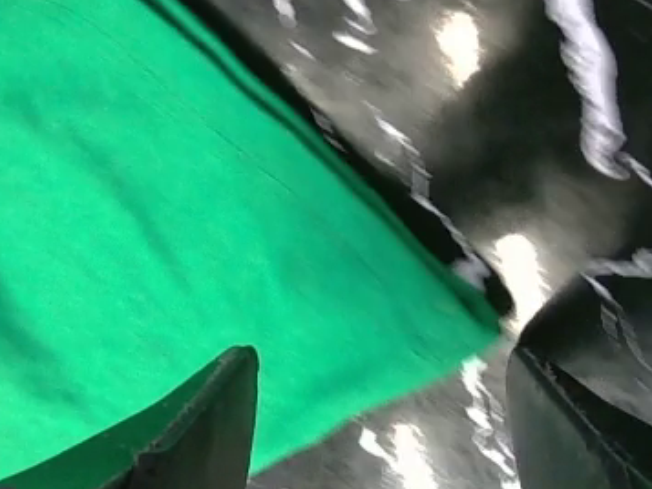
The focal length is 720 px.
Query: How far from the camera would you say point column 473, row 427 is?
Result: around 16.3 centimeters
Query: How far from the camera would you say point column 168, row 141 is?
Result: around 15.5 centimeters
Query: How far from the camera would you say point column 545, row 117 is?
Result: around 11.8 centimeters
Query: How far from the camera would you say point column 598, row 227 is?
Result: around 12.3 centimeters
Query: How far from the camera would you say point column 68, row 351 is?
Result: around 20.5 centimeters
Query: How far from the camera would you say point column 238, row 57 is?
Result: around 14.3 centimeters
